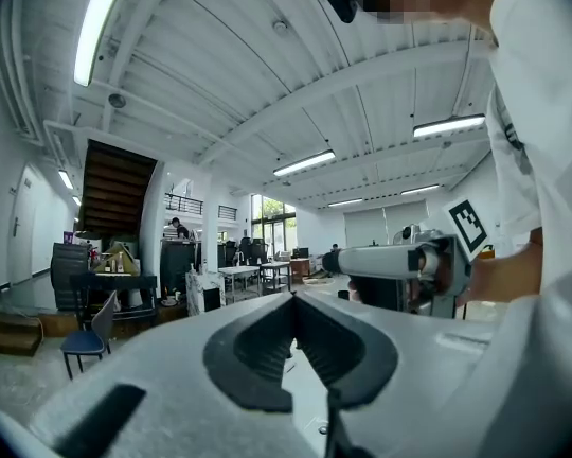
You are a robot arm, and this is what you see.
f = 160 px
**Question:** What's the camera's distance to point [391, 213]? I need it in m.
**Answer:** The camera sees point [391, 213] at a depth of 4.749 m.

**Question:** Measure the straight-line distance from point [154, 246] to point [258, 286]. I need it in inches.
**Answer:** Taking depth into account, point [154, 246] and point [258, 286] are 87.5 in apart.

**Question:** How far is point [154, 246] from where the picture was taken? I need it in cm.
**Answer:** From the lens, point [154, 246] is about 212.5 cm away.

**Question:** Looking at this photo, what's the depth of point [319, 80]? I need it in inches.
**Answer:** The z-distance from the camera to point [319, 80] is 50.4 in.

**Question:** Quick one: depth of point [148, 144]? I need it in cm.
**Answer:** Point [148, 144] sits 180.5 cm from the camera.

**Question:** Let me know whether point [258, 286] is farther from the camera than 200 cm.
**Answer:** yes

